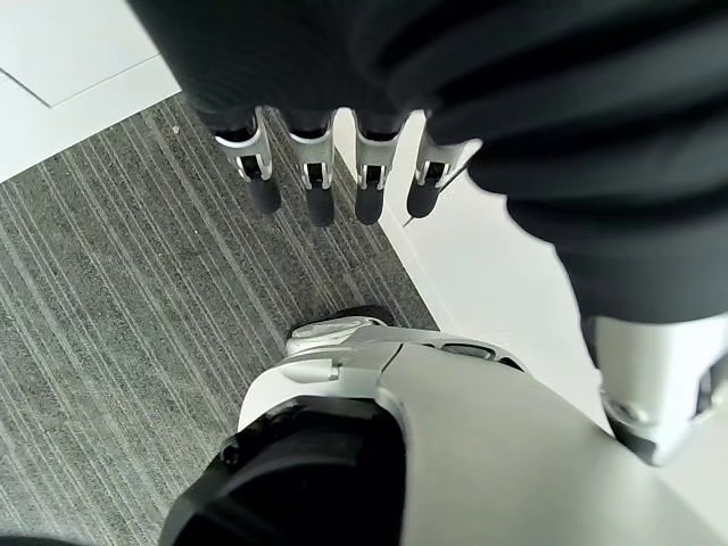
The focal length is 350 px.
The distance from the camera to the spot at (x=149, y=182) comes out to 0.622 meters.
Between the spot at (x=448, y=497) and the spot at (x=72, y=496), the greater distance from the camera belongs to the spot at (x=72, y=496).
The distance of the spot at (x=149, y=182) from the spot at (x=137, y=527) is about 0.592 meters.
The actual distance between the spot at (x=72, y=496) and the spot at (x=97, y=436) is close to 0.108 meters.
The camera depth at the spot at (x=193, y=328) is 0.625 meters.
